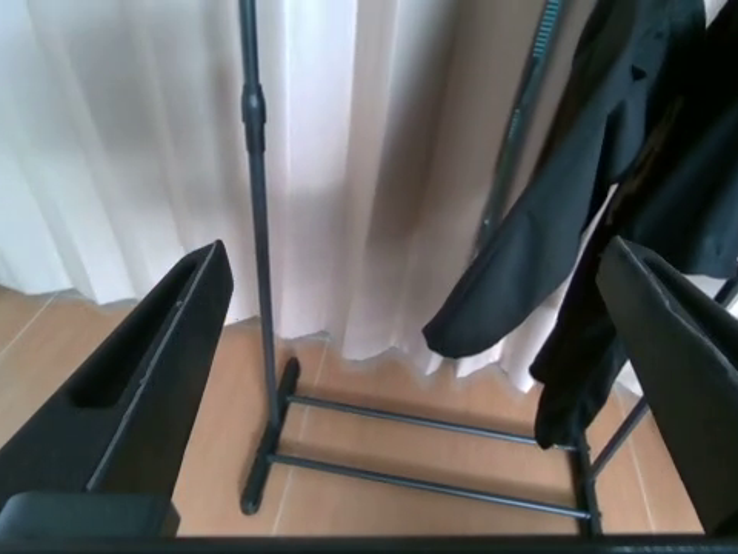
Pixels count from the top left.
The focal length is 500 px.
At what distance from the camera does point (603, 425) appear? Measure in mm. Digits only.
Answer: 1280
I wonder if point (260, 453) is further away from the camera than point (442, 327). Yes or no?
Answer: Yes.
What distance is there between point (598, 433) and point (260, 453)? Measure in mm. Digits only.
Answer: 849
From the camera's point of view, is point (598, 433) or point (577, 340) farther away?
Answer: point (598, 433)
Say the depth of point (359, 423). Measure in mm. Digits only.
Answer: 1248
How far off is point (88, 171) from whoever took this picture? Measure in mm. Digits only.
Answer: 1127
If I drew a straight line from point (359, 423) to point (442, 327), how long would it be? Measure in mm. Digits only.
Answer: 761
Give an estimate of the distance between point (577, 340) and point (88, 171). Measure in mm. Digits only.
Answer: 1074
